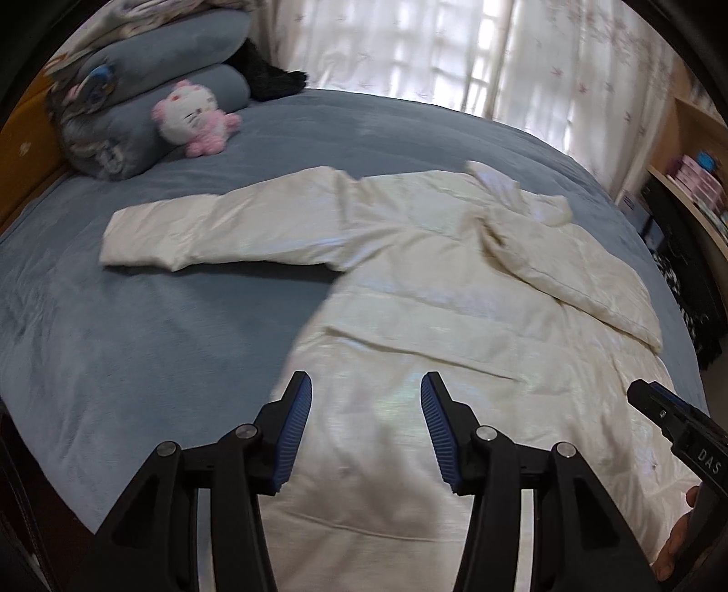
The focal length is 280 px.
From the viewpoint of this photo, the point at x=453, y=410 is 89 mm away.
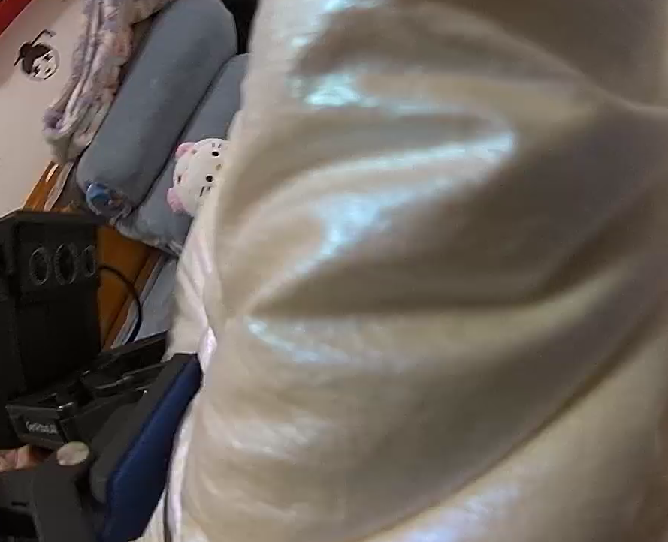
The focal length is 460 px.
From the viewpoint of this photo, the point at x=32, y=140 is 1319 mm away.
